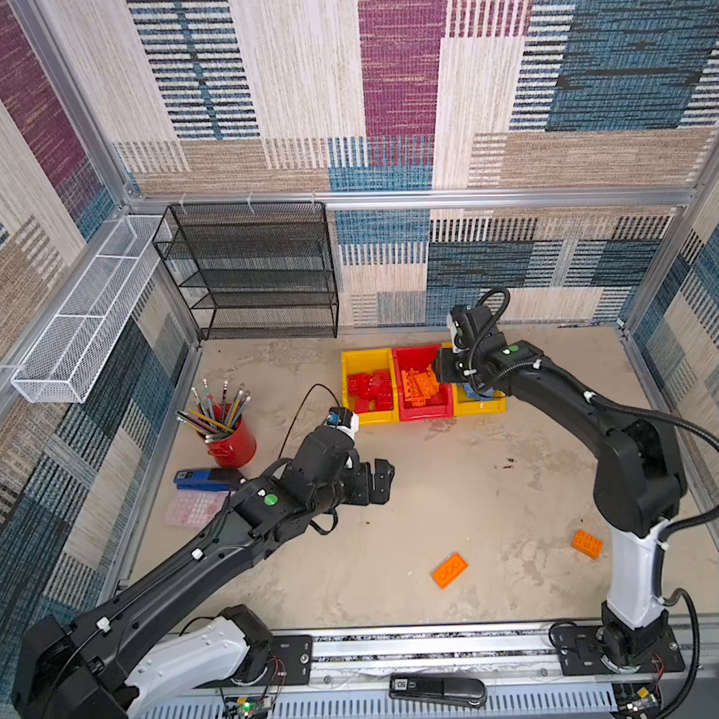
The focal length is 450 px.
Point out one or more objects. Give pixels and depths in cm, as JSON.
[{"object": "black remote on rail", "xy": [434, 688], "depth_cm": 67.7}]
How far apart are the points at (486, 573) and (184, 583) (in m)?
0.556
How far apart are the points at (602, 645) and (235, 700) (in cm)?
59.4
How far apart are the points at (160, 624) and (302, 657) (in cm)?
39.4
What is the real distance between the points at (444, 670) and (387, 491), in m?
0.324
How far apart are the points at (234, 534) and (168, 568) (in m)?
0.070
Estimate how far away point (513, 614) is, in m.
0.796
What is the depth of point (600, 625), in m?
0.702
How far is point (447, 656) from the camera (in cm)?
76.4
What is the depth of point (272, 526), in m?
0.516
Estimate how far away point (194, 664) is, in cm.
54.8
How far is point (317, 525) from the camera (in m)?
0.630
